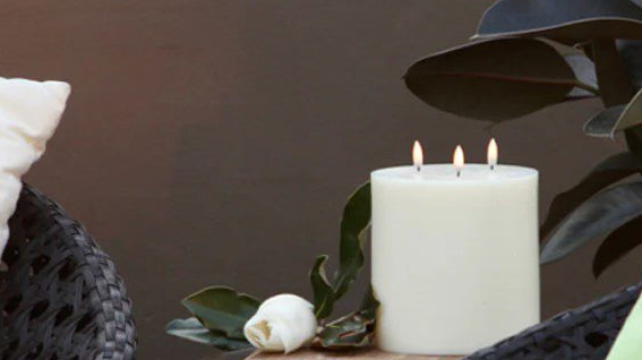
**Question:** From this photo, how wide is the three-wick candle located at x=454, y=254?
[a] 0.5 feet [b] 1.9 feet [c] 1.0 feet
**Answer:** a

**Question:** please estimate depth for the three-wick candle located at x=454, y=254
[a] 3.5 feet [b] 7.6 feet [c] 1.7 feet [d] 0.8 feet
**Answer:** b

